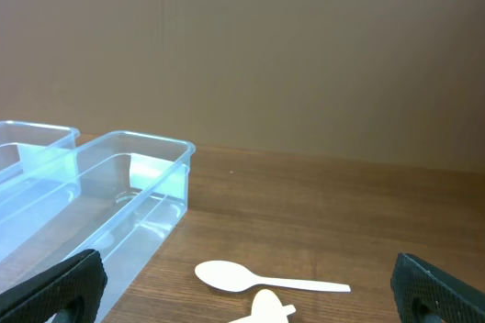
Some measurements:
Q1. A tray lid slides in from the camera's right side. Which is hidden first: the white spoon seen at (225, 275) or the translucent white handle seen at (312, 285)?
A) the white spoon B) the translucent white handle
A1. B

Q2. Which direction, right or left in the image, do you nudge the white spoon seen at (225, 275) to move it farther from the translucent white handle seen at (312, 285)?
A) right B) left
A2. B

